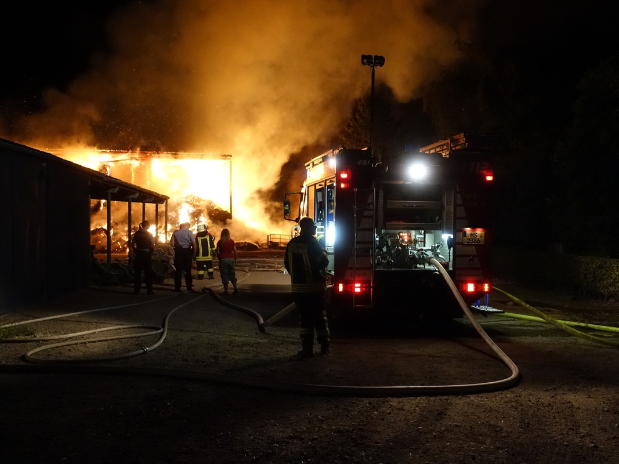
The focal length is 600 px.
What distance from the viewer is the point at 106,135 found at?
4662cm

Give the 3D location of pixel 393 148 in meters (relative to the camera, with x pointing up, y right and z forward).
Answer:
(7.68, 7.75, 55.36)

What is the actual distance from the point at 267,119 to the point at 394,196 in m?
36.9

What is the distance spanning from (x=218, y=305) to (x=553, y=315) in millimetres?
6347

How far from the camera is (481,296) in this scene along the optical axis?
8933 millimetres

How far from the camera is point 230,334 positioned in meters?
8.66

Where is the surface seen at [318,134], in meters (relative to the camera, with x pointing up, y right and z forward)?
(9.24, 0.83, 57.01)

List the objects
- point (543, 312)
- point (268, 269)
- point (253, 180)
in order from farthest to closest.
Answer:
point (253, 180) > point (268, 269) > point (543, 312)

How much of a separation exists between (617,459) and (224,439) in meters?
2.73

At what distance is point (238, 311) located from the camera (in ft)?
36.1

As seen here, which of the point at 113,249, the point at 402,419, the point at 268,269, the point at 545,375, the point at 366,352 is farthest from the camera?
the point at 113,249

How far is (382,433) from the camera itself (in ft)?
14.9

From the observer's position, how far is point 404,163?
8819mm

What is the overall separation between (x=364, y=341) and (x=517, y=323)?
3.22 metres

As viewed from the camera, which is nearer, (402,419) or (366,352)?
(402,419)

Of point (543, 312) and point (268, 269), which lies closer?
point (543, 312)

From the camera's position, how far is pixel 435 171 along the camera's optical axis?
883 cm

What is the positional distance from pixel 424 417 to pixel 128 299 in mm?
8910

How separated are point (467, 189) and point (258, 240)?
31391 millimetres

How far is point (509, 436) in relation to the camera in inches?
178

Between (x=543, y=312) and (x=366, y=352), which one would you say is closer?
(x=366, y=352)

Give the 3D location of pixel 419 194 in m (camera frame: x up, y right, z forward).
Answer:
(0.59, 1.69, 9.27)

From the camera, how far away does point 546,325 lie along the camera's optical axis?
390 inches
